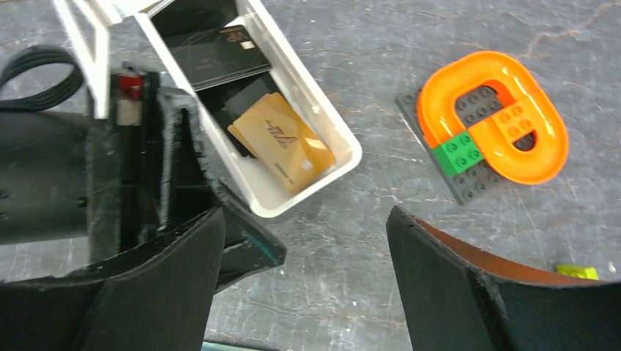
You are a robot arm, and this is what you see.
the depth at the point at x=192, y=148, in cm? 12.5 cm
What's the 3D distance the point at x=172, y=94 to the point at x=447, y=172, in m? 0.269 m
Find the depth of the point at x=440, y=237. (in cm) 10.3 cm
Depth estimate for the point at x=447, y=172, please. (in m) 0.308 m
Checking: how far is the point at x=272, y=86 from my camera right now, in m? 0.315 m
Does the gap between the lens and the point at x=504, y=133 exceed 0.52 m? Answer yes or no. No
